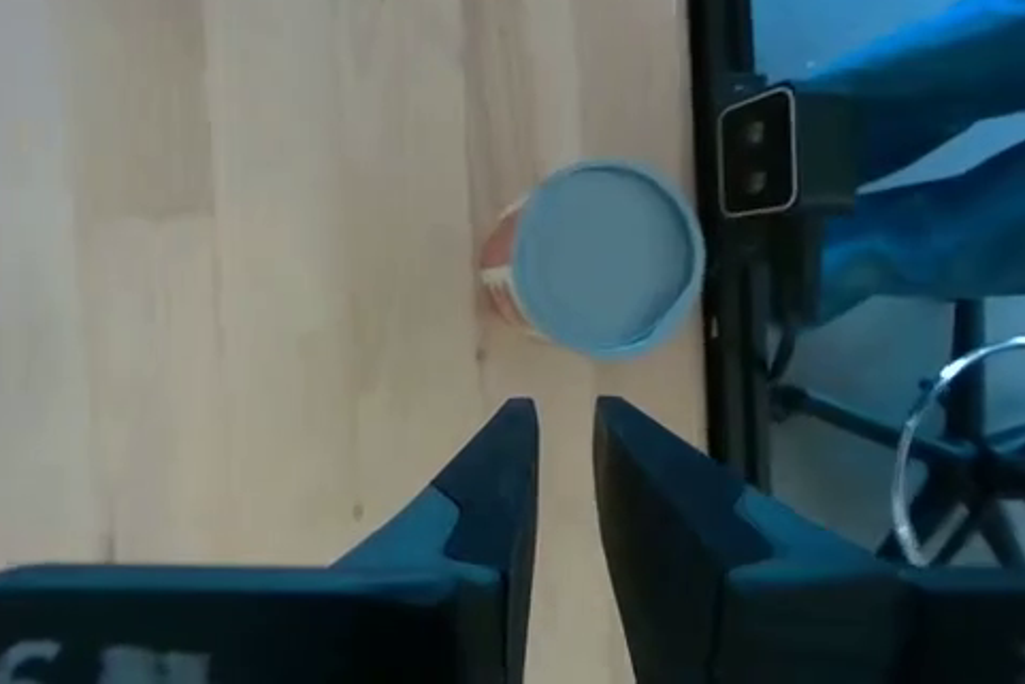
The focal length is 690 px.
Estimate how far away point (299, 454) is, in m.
0.258
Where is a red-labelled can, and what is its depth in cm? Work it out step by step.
Location: (599, 258)
Edges: (562, 344), (630, 162)
Size in pixels = √((630 − 562)² + (344 − 162)²) = 194 px
Actual size ≈ 6.3 cm
Distance from the camera = focal length × actual size / size in pixels = 690 × 6.3 / 194 = 22.4 cm
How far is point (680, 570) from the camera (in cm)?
6.6
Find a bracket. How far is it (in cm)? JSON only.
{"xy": [744, 152], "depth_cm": 25.9}
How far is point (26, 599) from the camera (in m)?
0.035
